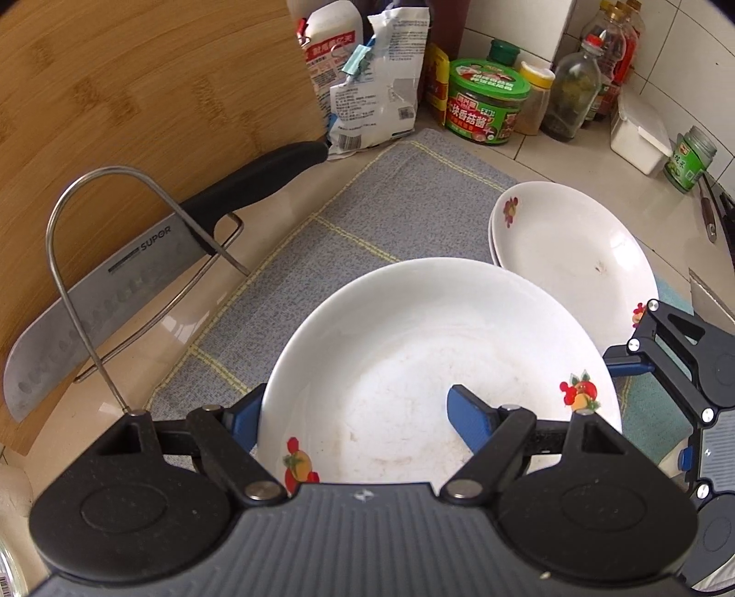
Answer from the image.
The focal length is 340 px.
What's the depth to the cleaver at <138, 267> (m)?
Somewhere near 0.171 meters.
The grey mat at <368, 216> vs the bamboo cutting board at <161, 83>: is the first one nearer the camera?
Nope.
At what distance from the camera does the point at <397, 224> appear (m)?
It's roughly 0.291 meters from the lens.
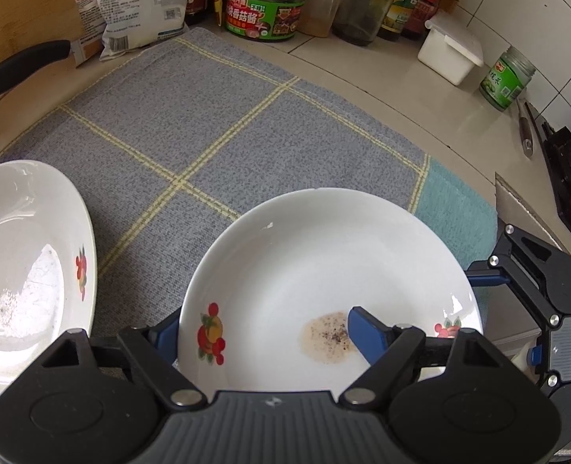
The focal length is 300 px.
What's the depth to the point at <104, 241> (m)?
Somewhere near 0.163 meters.
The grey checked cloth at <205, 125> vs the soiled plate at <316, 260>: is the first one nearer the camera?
Nope.
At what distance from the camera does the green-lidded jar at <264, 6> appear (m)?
It's roughly 0.263 meters from the lens.
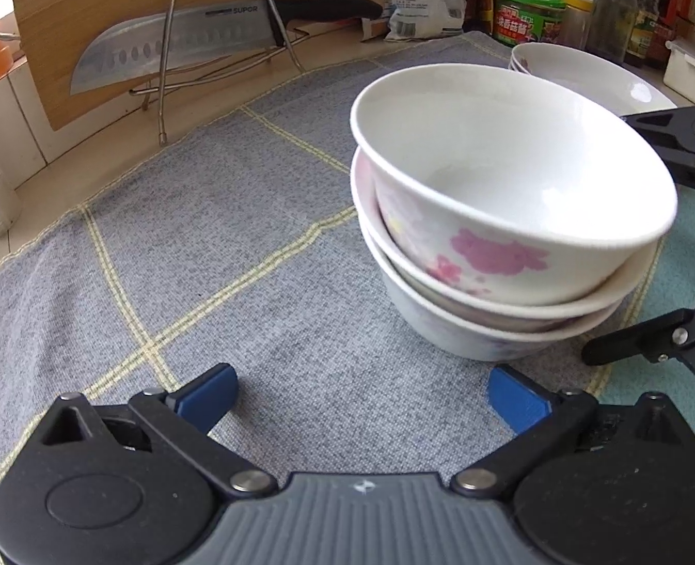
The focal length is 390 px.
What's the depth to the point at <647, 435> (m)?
Somewhere near 0.069 meters.
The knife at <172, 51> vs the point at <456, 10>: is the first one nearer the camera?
Yep.
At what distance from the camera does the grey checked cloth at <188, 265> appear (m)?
It's roughly 0.194 meters from the lens.
